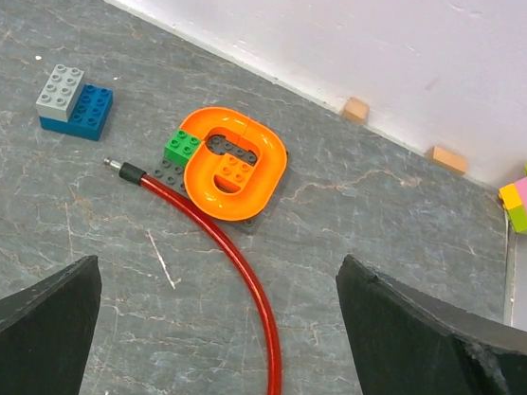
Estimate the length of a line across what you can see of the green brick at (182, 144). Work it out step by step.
Real size ≈ 3.6 cm
Edges: (171, 161), (189, 135)
Size in the image = √((189 - 171)² + (161 - 135)²) = 32 px
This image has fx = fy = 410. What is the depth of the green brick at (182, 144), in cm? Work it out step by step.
Depth = focal length · real size / size in the image = 410 · 3.6 / 32 = 46.1 cm
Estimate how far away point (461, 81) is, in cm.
49.9
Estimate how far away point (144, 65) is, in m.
0.539
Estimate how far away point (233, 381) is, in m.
0.370
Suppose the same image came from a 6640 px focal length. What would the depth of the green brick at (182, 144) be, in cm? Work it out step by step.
Depth = focal length · real size / size in the image = 6640 · 3.6 / 32 = 747.0 cm
